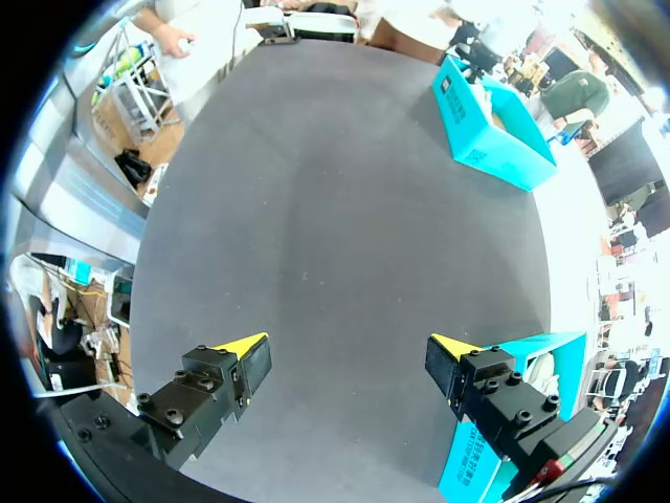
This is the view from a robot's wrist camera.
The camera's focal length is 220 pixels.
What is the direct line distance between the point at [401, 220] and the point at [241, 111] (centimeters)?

about 44.3 cm

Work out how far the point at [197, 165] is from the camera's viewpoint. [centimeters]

about 34.0 cm

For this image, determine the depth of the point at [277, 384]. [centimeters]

about 28.1 cm

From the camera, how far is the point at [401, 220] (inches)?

about 14.8 in

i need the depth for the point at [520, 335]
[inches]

about 14.5 in

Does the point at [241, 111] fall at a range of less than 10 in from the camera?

no

